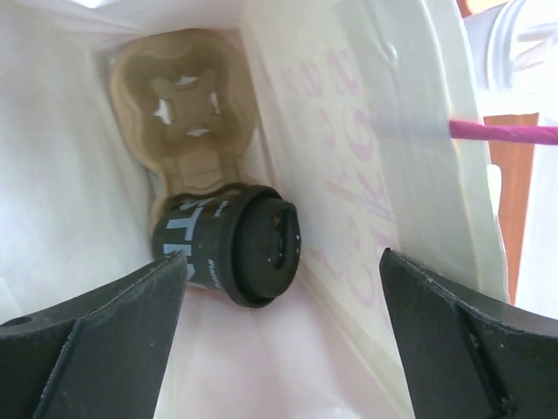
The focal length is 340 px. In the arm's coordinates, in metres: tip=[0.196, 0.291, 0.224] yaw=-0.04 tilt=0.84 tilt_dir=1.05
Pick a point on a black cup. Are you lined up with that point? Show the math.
Black cup: pixel (237, 235)
Spot straight below the gripper: (230, 228)
Error right in the picture ≈ 0.005 m
Error up in the picture ≈ -0.005 m
Picture right, in the arm's axes = (cos(yaw), sin(yaw)) = (cos(-0.04), sin(-0.04)) = (0.999, -0.040)
Picture up, in the arm's axes = (-sin(yaw), cos(yaw)) = (0.040, 0.999)
Move = error right * picture right + error up * picture up = 0.005 * (0.999, -0.040) + (-0.005) * (0.040, 0.999) = (0.005, -0.005) m
Target = tip + move = (0.196, 0.291) + (0.005, -0.005) = (0.201, 0.286) m
Distance to move = sqrt(0.005^2 + (-0.005)^2) = 0.007 m
Lined up (within 0.02 m)? 0.007 < 0.02, so yes
